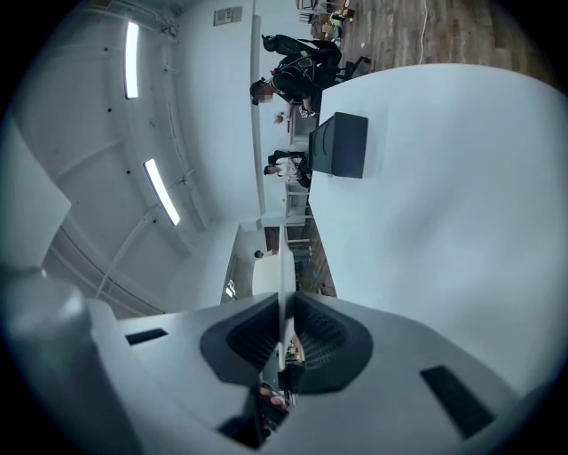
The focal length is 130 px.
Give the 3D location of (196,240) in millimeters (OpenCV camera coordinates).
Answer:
(-2326, 370, 3017)

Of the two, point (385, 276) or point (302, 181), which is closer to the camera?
point (385, 276)

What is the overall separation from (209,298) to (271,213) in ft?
8.230

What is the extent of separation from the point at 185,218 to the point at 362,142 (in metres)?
3.545

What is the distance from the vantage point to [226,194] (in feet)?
10.222

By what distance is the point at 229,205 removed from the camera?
10.942 feet

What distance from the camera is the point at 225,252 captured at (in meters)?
2.865

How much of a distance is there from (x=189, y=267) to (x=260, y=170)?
2696mm

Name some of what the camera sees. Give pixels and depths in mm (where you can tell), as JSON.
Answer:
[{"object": "plate", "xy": [284, 264]}, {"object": "table", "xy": [461, 205]}, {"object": "black box", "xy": [342, 145], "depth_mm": 237}]

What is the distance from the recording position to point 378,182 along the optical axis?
0.726 ft

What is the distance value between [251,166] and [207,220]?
1939 millimetres

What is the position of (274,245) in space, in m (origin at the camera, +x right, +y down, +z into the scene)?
(-0.440, 0.656, 4.371)

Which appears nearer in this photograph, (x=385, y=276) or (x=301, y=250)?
(x=385, y=276)

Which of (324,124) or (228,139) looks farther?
(228,139)

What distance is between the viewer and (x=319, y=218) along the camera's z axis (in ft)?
2.004

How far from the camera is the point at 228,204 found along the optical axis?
3322 mm

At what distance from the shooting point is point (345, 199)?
359 mm

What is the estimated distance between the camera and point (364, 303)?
0.265m
